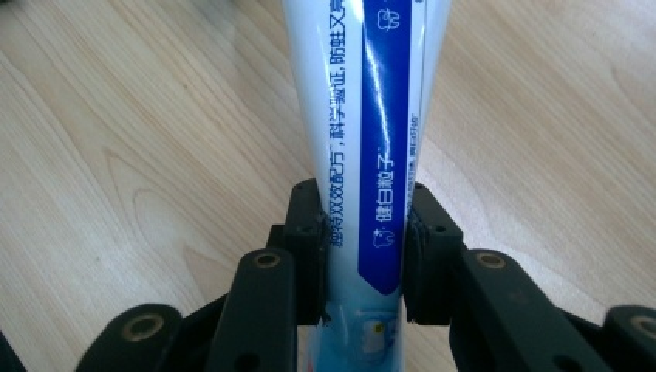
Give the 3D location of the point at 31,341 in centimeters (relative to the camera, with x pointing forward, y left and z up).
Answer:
(17.6, 15.5, -8.2)

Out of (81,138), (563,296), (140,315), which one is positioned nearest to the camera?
(140,315)

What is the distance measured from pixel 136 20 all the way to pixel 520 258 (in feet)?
0.829

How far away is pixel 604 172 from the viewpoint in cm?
17.1

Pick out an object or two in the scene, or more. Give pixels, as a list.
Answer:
- tube (364,123)

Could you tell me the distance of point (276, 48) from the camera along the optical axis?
192 mm

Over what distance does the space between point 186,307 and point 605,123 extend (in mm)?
239

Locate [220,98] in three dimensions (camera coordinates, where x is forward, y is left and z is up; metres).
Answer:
(0.190, 0.060, 0.049)

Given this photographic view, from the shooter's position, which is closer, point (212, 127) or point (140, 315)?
point (140, 315)

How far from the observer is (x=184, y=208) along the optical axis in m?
0.181

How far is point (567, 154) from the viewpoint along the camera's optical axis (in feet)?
0.568

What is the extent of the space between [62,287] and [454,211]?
211 millimetres

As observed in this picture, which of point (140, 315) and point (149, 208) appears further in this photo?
point (149, 208)

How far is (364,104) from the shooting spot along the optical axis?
0.070m

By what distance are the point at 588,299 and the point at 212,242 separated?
0.190 m

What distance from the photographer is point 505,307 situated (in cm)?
5.5

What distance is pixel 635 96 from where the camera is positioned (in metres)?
0.175

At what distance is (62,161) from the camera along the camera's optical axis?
0.190 metres
